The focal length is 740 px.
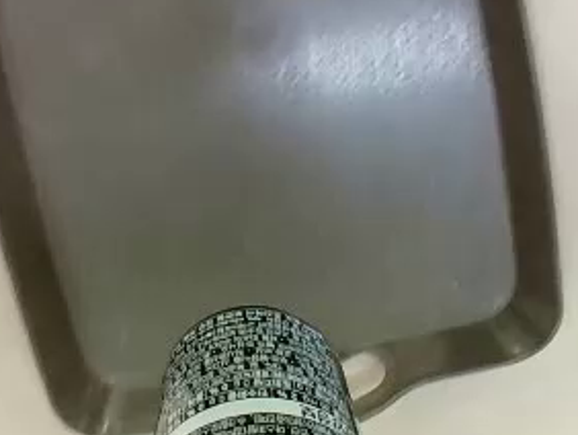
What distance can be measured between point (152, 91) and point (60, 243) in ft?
0.326

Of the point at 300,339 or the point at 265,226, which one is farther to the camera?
the point at 265,226

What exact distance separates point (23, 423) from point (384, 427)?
0.730 ft

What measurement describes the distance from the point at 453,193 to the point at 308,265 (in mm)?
88

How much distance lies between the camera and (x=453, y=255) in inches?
15.85

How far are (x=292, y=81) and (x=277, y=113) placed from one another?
19 mm

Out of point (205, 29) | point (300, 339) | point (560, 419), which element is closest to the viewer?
point (300, 339)

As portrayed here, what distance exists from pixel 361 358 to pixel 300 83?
0.156 meters

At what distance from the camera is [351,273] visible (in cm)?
40.4

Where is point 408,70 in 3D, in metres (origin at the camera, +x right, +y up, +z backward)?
(0.063, 0.076, -0.380)

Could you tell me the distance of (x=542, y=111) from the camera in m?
0.363

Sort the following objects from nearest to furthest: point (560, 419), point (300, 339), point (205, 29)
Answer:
point (300, 339)
point (205, 29)
point (560, 419)

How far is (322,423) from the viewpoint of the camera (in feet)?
0.494

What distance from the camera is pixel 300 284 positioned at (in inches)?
15.95

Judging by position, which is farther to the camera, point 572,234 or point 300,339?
point 572,234

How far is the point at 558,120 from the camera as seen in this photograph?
0.388m

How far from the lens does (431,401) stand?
0.422 metres

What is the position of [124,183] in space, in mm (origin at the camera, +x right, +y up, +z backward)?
(-88, 19, -391)

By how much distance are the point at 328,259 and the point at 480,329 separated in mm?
96

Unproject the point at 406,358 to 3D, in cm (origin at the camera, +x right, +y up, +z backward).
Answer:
(6.7, -7.8, -40.9)

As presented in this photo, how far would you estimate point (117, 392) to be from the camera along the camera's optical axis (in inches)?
16.37

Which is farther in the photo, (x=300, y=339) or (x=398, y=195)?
(x=398, y=195)

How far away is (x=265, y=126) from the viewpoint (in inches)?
15.17
